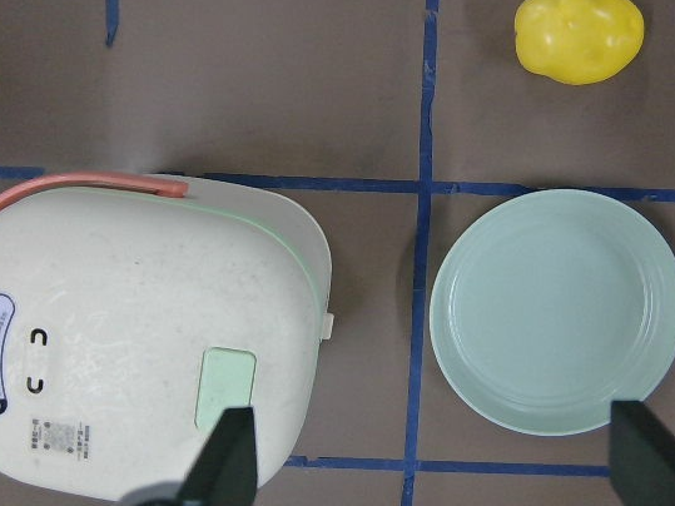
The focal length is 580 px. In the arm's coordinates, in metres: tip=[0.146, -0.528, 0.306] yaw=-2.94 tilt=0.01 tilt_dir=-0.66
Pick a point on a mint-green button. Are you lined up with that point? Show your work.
Mint-green button: pixel (228, 368)
Spot straight below the gripper: (404, 244)
Error right in the image ≈ -0.093 m
Error up in the image ≈ -0.033 m
Image right, in the arm's axes = (cos(yaw), sin(yaw)) = (cos(-2.94), sin(-2.94)) = (-0.980, -0.200)
Image up, in the arm's axes = (-sin(yaw), cos(yaw)) = (0.200, -0.980)
Move = error right × image right + error up × image up = -0.093 × (-0.980, -0.200) + (-0.033) × (0.200, -0.980) = (0.085, 0.051) m
Target = tip + move = (0.146, -0.528) + (0.085, 0.051) = (0.231, -0.477) m
Length of the move = √(0.085² + 0.051²) = 0.099 m
Lined up (within 0.02 m)? 0.099 ≥ 0.02, so no
